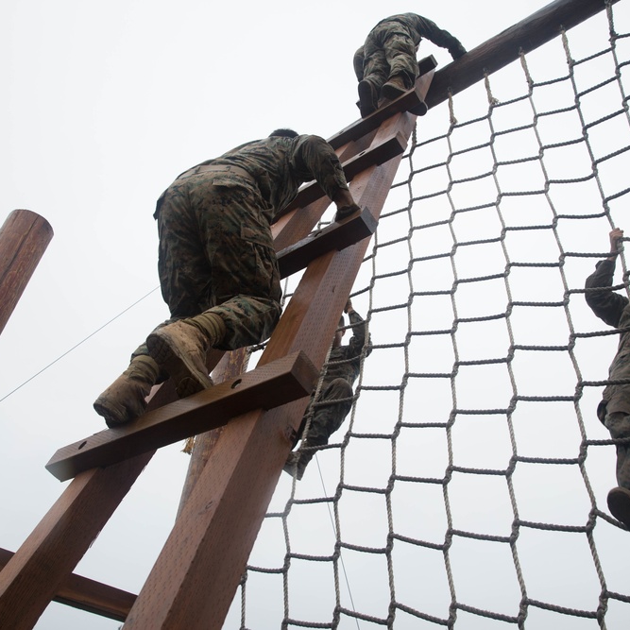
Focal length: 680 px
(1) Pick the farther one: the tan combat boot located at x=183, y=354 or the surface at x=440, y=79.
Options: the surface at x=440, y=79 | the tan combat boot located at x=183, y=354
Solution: the surface at x=440, y=79
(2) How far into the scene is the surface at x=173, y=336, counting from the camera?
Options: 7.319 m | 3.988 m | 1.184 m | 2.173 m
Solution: 2.173 m
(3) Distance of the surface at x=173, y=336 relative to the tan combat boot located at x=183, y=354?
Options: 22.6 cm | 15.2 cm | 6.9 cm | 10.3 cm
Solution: 6.9 cm
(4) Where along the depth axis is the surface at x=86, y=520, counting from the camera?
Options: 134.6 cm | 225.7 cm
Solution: 225.7 cm
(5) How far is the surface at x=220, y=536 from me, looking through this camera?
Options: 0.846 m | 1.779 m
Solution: 1.779 m
